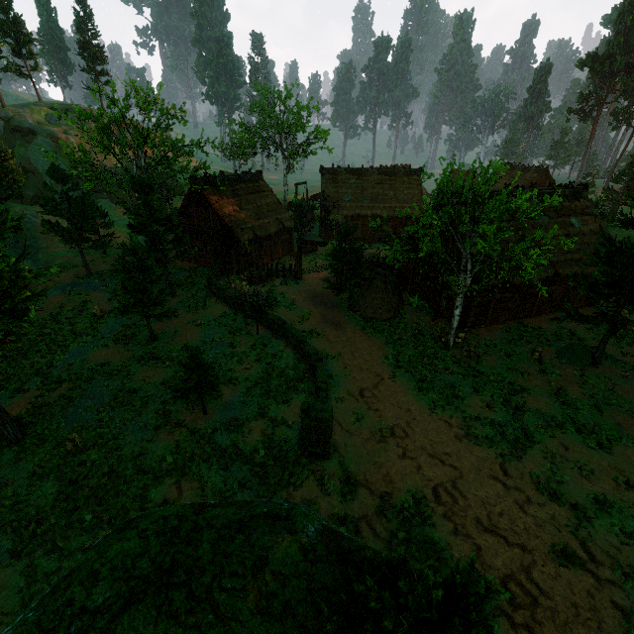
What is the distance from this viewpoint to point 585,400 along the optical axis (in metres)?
14.8

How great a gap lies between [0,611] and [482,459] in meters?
15.0

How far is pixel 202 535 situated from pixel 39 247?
40.1 meters

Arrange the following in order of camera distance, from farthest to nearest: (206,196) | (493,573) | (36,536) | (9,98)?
(9,98) > (206,196) > (36,536) > (493,573)

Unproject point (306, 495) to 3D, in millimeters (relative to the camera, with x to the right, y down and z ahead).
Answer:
(-356, 6112, 10836)

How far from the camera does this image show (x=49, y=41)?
233 ft

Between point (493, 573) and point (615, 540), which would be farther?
point (615, 540)

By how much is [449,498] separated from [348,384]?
6.84 meters

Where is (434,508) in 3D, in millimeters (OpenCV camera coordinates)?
(3975, 6491, 10734)

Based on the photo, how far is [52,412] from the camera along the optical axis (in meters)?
14.3

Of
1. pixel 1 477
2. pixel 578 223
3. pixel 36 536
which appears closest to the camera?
pixel 36 536

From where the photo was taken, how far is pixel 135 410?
48.1ft

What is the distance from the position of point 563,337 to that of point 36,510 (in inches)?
1055

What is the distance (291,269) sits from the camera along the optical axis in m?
27.6

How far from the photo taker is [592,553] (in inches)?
367

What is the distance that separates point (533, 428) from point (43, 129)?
6409 centimetres

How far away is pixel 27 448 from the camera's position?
12.7m

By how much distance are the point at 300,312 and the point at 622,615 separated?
19033mm

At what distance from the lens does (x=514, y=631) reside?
7.78 m

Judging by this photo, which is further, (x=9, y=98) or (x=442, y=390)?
(x=9, y=98)

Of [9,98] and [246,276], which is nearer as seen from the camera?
[246,276]

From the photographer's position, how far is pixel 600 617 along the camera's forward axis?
26.3 ft

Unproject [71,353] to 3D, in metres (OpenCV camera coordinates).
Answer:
(-14.55, 2.15, 18.81)
